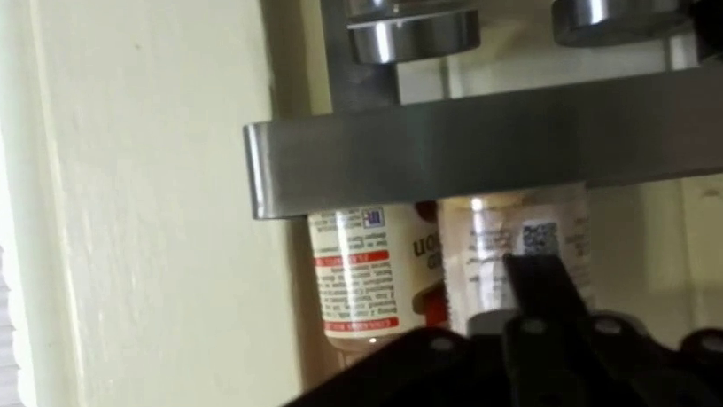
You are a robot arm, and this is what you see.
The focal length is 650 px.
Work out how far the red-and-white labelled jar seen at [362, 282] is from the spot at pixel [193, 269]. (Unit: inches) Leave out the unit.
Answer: 2.8
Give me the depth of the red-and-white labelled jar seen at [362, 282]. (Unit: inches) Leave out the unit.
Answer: 7.8
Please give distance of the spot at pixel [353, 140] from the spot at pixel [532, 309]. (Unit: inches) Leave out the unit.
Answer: 2.4
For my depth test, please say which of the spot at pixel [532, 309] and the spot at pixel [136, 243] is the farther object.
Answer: spot at pixel [136, 243]
